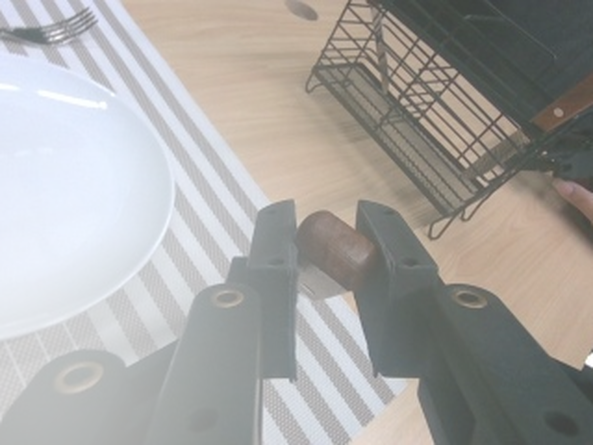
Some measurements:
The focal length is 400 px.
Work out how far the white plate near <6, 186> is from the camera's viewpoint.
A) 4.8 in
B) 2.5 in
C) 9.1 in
C) 9.1 in
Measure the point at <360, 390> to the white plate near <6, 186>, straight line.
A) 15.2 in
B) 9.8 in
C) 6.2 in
B) 9.8 in
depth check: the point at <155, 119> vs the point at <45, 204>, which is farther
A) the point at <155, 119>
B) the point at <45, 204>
A) the point at <155, 119>
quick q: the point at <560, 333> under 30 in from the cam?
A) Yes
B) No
A) Yes
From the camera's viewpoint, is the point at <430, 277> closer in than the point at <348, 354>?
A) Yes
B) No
A) Yes
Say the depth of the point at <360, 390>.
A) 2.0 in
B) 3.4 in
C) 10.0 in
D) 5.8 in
C) 10.0 in
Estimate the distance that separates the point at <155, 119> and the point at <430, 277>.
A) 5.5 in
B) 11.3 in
B) 11.3 in
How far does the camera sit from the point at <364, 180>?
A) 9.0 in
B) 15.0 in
B) 15.0 in
